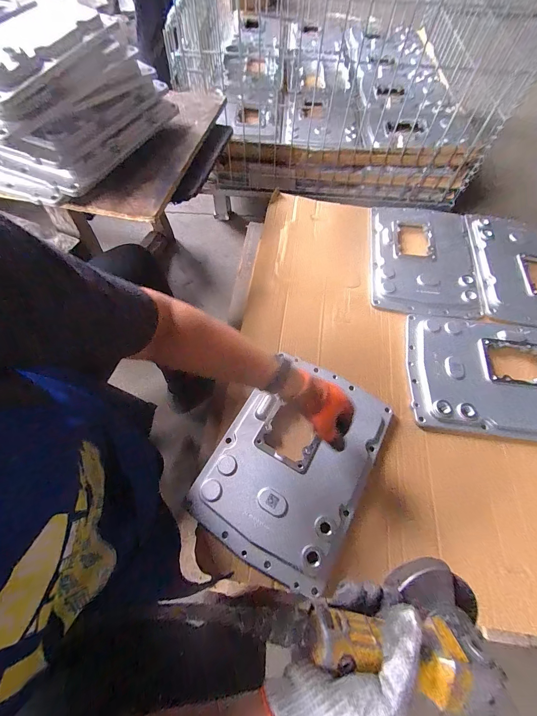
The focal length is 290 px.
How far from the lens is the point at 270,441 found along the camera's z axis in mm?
571

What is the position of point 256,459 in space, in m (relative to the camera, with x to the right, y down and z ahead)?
(-0.024, 0.196, 0.556)

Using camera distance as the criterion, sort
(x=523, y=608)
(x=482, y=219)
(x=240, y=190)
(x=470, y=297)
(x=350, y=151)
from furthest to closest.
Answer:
(x=240, y=190), (x=350, y=151), (x=482, y=219), (x=470, y=297), (x=523, y=608)

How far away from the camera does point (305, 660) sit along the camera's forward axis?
24.0 cm

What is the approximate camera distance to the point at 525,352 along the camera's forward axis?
683 mm

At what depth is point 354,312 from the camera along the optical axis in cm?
75.0

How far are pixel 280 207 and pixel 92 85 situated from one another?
0.513 m

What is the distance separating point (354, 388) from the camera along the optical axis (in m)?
0.643

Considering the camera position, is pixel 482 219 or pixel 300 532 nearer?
pixel 300 532

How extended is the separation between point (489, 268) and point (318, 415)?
0.735m

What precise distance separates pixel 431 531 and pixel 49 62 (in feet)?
3.315

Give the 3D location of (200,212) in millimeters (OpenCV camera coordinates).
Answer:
(-307, -659, 1304)

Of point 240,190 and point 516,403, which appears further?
point 240,190

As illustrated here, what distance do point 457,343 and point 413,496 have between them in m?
0.371

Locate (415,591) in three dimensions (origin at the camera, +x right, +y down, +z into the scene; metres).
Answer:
(0.157, 0.250, 0.309)

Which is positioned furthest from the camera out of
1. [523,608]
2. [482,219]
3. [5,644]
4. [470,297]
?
[482,219]

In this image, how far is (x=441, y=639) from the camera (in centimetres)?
25.6

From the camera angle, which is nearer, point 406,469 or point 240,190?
point 406,469

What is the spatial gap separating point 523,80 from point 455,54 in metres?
0.264

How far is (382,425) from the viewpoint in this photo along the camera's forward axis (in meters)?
0.600

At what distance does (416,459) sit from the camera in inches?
23.38

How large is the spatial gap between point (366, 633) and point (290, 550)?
26.5 cm

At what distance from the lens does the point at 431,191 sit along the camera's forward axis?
3.684 ft
